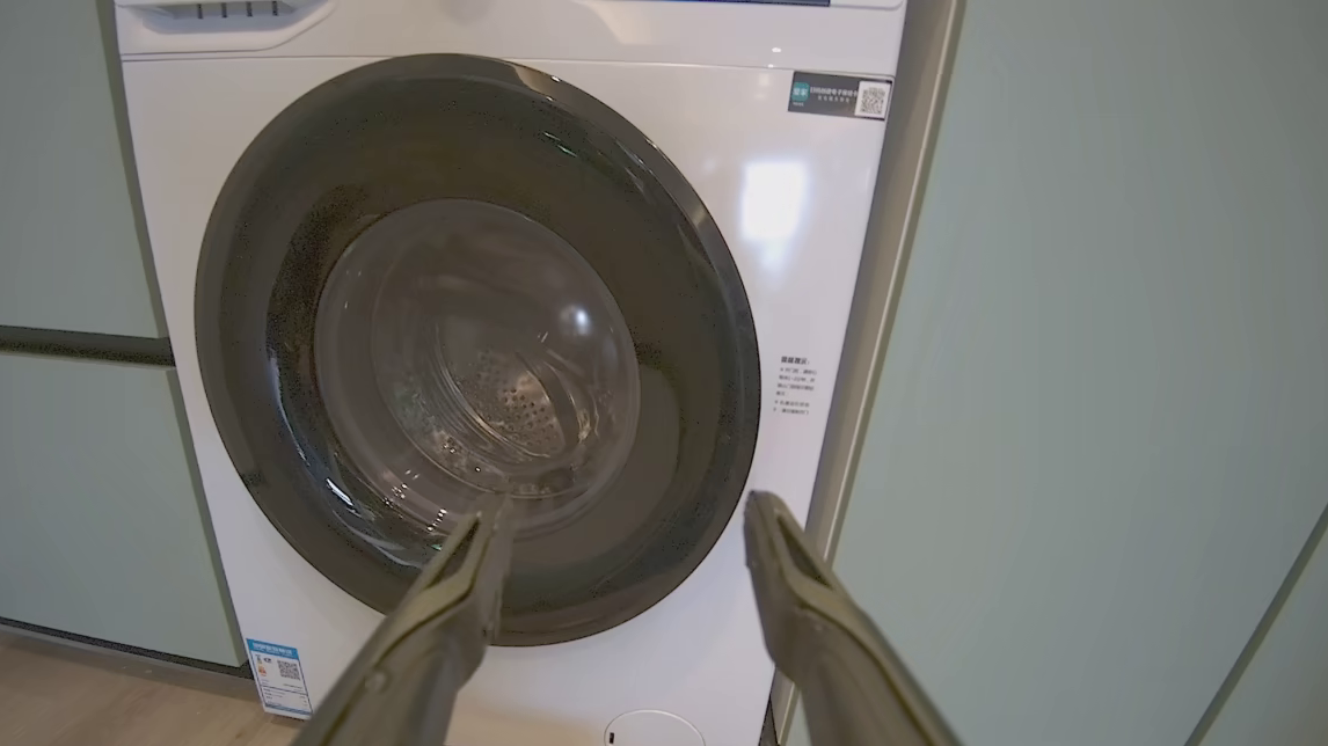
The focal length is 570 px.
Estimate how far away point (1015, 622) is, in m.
0.534
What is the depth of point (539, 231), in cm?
45.7
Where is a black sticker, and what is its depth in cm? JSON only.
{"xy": [823, 94], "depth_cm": 40.4}
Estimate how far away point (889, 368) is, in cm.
46.8
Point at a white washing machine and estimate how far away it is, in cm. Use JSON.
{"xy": [509, 204], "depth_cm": 44.7}
